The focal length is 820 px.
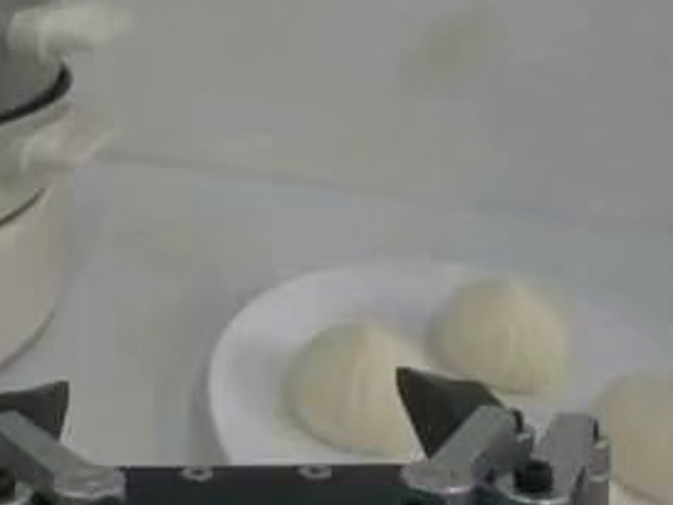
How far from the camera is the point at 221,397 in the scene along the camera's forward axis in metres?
0.41

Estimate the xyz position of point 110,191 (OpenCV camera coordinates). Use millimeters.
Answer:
(-197, -52, 686)

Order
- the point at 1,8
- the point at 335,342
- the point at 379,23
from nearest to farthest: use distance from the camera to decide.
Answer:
the point at 1,8, the point at 335,342, the point at 379,23

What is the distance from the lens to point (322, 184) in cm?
76.3

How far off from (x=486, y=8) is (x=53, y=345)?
44.5cm

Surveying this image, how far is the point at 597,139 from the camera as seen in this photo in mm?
738

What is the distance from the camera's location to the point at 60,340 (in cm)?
48.1

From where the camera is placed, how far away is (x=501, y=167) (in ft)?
2.47

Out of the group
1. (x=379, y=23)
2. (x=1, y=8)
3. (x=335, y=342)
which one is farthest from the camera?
(x=379, y=23)

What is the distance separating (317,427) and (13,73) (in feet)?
0.77

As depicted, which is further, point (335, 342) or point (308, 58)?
point (308, 58)

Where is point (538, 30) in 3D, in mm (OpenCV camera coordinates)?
(162, -183, 697)

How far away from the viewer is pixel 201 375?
1.549ft

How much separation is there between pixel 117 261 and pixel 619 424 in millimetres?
336

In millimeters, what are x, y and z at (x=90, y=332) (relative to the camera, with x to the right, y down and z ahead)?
(-153, 50, 491)

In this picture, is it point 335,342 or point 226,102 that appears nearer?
point 335,342

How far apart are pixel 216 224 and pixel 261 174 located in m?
0.12

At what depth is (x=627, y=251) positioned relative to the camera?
71.9cm

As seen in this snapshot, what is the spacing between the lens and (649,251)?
0.73 meters

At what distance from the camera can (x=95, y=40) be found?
381 mm

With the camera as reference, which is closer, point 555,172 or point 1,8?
point 1,8

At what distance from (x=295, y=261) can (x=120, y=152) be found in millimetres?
248

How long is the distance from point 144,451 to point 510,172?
18.16 inches
